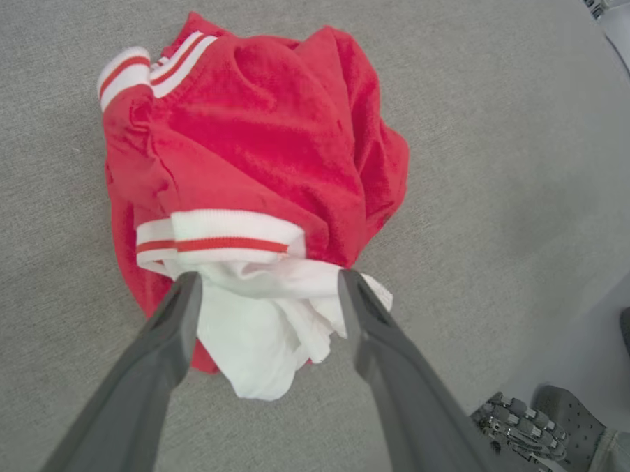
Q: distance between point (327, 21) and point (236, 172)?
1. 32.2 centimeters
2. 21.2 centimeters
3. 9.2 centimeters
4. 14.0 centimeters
2. 21.2 centimeters
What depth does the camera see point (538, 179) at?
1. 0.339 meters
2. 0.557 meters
1. 0.339 meters
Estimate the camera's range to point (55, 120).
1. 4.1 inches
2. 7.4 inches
2. 7.4 inches
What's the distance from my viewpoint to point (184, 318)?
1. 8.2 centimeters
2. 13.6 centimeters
1. 8.2 centimeters
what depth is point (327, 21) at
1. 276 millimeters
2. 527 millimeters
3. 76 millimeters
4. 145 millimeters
1. 276 millimeters
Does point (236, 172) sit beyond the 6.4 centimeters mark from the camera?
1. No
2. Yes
2. Yes
